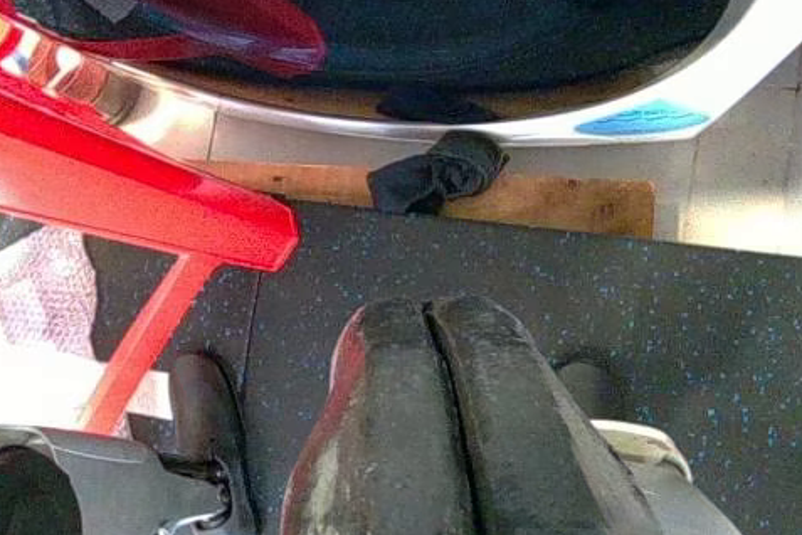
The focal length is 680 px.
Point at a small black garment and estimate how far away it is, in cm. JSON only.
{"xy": [463, 165], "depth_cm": 63.1}
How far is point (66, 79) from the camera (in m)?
0.887
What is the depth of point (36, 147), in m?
0.403
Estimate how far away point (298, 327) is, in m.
0.671
